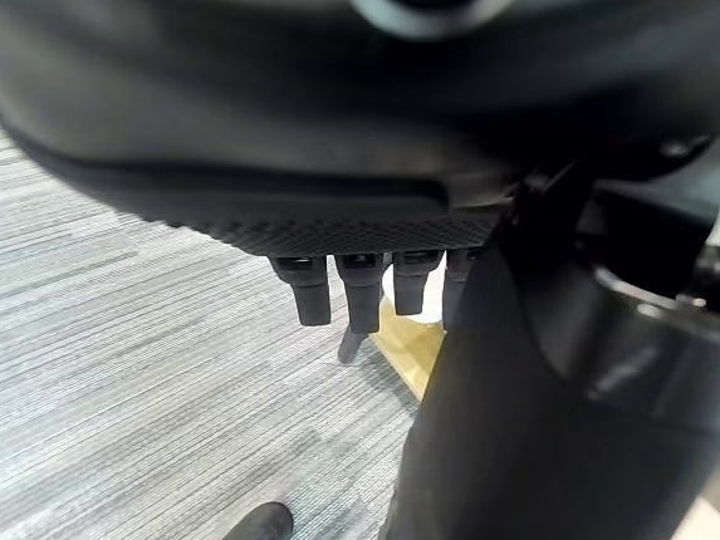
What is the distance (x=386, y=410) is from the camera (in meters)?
0.598

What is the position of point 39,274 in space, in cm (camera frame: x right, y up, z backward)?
(-45.7, -0.8, -57.8)

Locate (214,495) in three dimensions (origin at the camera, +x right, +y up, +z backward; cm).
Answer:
(-18.2, -28.4, -47.9)

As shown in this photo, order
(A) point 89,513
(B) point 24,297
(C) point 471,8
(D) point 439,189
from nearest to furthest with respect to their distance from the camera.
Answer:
(C) point 471,8 < (D) point 439,189 < (A) point 89,513 < (B) point 24,297

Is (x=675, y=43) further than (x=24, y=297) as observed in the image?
No

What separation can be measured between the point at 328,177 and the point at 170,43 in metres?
0.024

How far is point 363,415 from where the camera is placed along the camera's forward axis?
1.920 feet

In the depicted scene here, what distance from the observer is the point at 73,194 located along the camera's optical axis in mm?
668

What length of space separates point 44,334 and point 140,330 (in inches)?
4.33

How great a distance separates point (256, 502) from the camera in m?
0.485

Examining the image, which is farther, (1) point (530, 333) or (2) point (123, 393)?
(2) point (123, 393)

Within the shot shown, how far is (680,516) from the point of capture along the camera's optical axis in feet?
0.162

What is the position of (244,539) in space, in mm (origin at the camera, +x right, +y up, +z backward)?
(-131, -308, -430)

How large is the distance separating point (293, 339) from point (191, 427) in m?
0.185

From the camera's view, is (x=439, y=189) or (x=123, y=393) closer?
(x=439, y=189)

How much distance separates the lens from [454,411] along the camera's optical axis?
0.212 ft

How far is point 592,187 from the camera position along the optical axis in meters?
0.053

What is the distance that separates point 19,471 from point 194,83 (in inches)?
23.75

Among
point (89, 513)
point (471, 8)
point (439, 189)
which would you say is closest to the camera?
point (471, 8)

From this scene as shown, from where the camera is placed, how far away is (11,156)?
0.675 meters

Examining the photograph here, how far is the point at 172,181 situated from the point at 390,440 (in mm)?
593

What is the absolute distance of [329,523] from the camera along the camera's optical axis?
50.0cm

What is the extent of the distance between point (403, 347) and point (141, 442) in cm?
36.2
